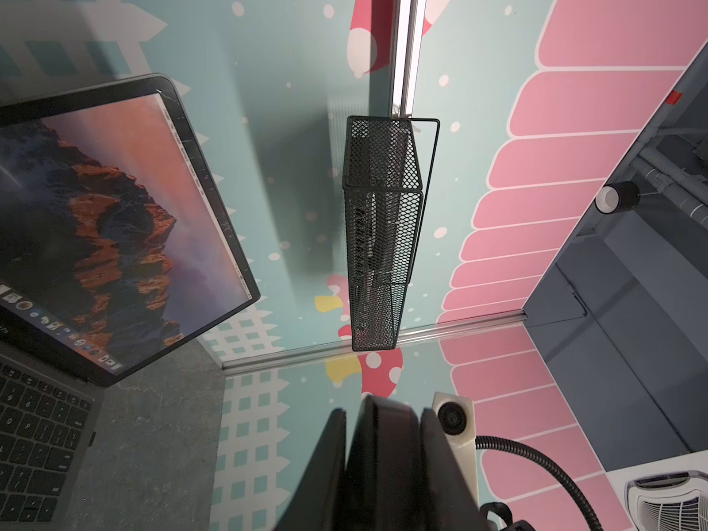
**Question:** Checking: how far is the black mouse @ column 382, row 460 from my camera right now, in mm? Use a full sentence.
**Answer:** Seen from the camera, the black mouse @ column 382, row 460 lies at a depth of 70 mm.

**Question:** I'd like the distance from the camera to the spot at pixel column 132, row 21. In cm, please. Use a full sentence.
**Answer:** From where the picture was taken, the spot at pixel column 132, row 21 is about 31.8 cm away.

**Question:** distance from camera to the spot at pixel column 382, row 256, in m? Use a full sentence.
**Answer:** The camera is separated from the spot at pixel column 382, row 256 by 0.381 m.

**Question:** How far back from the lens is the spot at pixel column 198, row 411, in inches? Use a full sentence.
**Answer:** In this image, the depth of the spot at pixel column 198, row 411 is roughly 25.8 in.

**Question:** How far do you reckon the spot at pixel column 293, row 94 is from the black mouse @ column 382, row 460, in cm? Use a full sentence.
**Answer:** A straight line from the spot at pixel column 293, row 94 to the black mouse @ column 382, row 460 would be 42.0 cm long.

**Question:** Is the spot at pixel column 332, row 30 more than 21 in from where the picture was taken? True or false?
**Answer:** false

